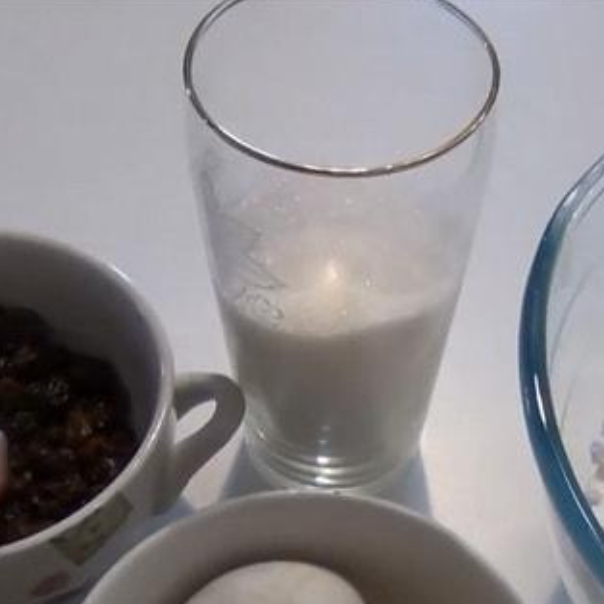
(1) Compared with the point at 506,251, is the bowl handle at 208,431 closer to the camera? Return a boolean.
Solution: True
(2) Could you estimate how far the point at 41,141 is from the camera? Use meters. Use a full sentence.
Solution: Looking through the camera, the point at 41,141 is about 0.692 metres away.
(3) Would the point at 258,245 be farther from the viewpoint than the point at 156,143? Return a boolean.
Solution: False
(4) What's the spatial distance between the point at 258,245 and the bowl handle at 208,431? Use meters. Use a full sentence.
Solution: The real-world distance between the point at 258,245 and the bowl handle at 208,431 is approximately 0.054 metres.
